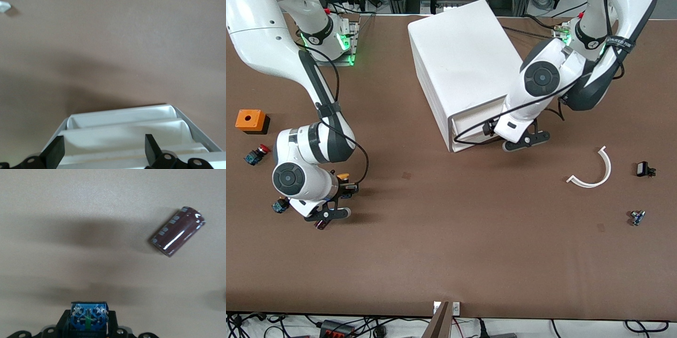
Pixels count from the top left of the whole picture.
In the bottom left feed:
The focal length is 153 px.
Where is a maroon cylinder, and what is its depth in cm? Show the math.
Position in the image: (178, 230)
Endpoints: (168, 220), (187, 240)
Size in the image = sqrt((187 - 168)^2 + (240 - 220)^2) = 28 px
Actual size ≈ 3.0 cm
Distance = focal length * actual size / size in the image = 153 * 3.0 / 28 = 16.4 cm
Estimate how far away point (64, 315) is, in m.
0.15
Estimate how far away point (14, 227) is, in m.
0.19
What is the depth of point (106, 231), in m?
0.19
